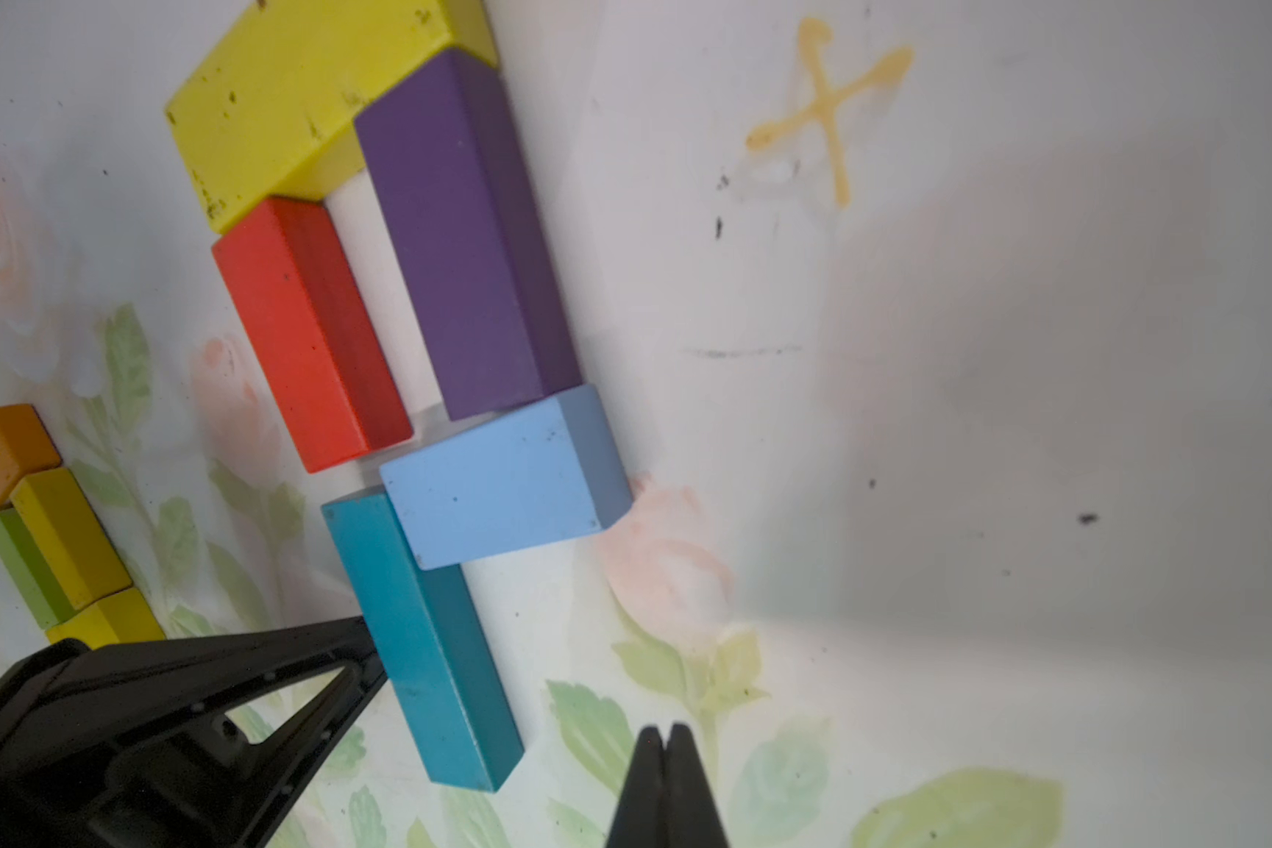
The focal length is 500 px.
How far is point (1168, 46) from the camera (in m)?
0.065
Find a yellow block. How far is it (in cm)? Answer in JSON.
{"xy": [304, 59], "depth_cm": 10.1}
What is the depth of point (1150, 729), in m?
0.087
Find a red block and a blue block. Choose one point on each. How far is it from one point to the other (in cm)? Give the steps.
Red block: at (280, 259), depth ≈ 12.0 cm
Blue block: at (418, 608), depth ≈ 13.6 cm
Offset across the image ≈ 8.8 cm
Depth offset = 13.6 − 12.0 = 1.6 cm
Total distance = √(offset across the image² + depth offset²) = √(8.8² + 1.6²) = 8.9 cm
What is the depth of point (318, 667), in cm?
15.0
